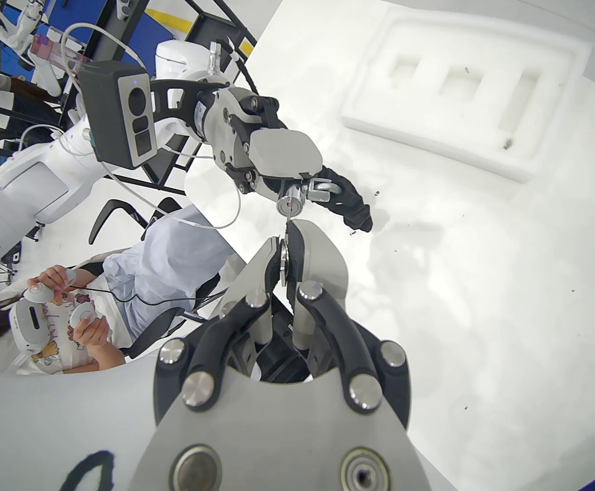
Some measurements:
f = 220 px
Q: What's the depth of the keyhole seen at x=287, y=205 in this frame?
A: Around 15.5 centimetres.
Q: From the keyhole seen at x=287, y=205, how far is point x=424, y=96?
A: Approximately 34.5 centimetres.
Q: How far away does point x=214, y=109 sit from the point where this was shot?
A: Roughly 20.6 centimetres.
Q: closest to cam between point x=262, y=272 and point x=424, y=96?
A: The nearer one is point x=262, y=272.
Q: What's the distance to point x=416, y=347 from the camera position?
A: It's 35.3 centimetres away.
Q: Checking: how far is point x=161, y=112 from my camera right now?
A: Depth: 20.4 centimetres.
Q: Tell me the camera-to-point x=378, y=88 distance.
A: Its depth is about 37.7 centimetres.
